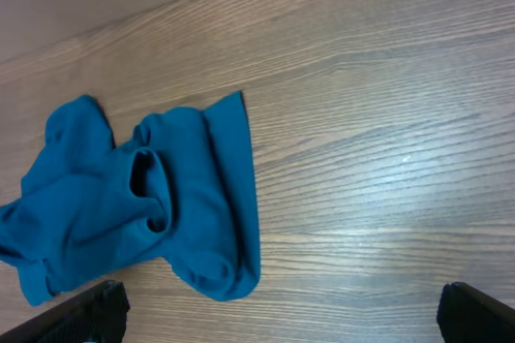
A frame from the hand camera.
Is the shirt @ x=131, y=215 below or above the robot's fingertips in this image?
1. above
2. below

1. above

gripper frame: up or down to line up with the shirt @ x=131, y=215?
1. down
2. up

1. down

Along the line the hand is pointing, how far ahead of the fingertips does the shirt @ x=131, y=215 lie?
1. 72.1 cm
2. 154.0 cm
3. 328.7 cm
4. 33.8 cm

4. 33.8 cm

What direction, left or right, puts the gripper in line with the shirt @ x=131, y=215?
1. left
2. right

1. left

